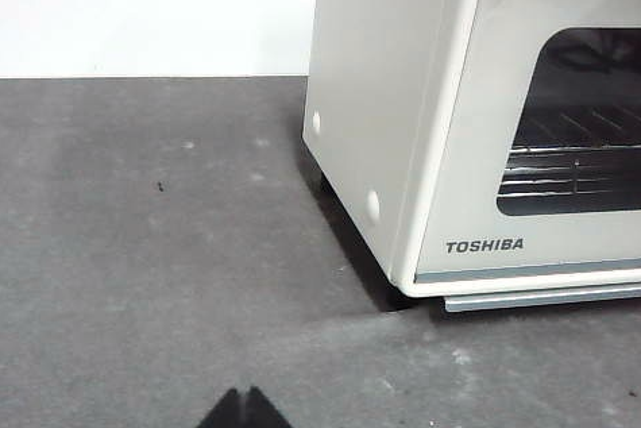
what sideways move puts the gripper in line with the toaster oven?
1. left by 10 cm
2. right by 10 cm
2

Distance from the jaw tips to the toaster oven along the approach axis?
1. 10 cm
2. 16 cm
2

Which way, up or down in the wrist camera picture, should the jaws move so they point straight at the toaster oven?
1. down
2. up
2

